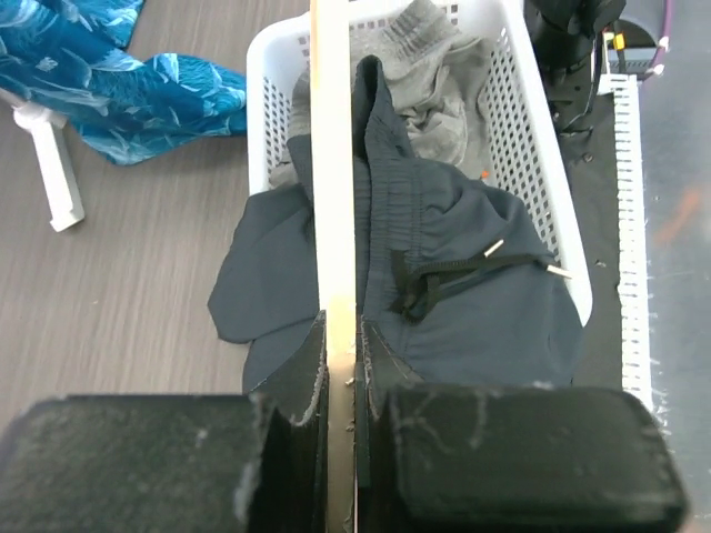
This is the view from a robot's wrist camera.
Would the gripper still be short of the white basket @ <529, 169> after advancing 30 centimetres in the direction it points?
No.
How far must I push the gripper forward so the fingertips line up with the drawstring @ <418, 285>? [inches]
About 4.4 inches.
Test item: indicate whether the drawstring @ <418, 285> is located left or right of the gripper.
Right.
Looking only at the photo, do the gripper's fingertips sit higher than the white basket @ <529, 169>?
No.
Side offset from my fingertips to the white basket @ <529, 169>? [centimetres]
15.9 centimetres right.
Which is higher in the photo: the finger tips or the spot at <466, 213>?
The spot at <466, 213>.
